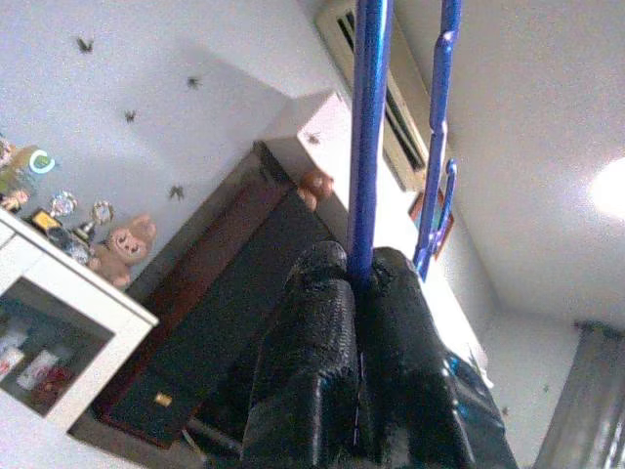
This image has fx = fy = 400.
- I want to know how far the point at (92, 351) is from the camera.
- 92.0 centimeters
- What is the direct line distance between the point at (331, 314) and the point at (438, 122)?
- 9.2 centimeters
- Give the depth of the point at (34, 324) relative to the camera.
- 89.4 centimeters
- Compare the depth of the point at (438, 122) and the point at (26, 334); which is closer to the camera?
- the point at (438, 122)
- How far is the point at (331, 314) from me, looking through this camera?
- 6.9 centimeters
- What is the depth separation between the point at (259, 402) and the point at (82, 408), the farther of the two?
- 83.5 centimeters
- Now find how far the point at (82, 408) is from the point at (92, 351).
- 12.6 centimeters
